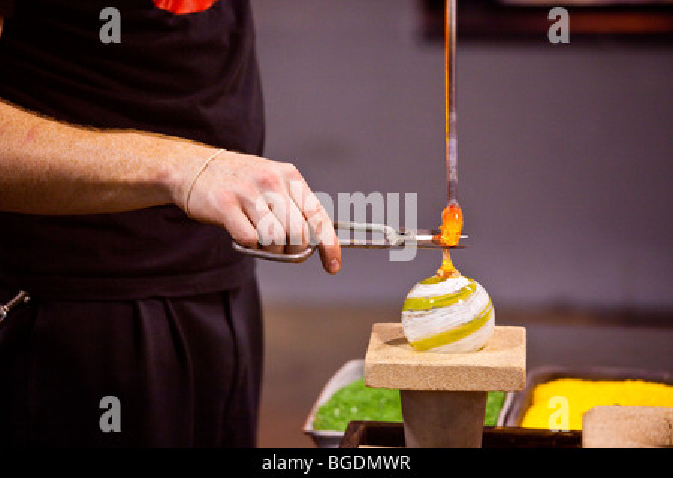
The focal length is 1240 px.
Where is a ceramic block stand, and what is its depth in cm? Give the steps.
Pixel: (444, 383)
Endpoints: (367, 384), (525, 381)
Size in pixels = sqrt((525 - 367)^2 + (384 - 381)^2) = 158 px
Real size: about 11.5 cm
Distance from the camera = focal length * real size / size in pixels = 1240 * 11.5 / 158 = 90.3 cm
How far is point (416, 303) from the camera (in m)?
0.916
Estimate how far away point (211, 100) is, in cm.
119.5
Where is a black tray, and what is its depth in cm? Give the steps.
Pixel: (489, 436)
Endpoints: (346, 433), (579, 439)
Size in pixels = sqrt((579 - 346)^2 + (439 - 433)^2) = 233 px
Real size: about 18.8 cm
Distance from the camera = focal length * real size / size in pixels = 1240 * 18.8 / 233 = 100.1 cm
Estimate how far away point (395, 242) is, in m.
0.938
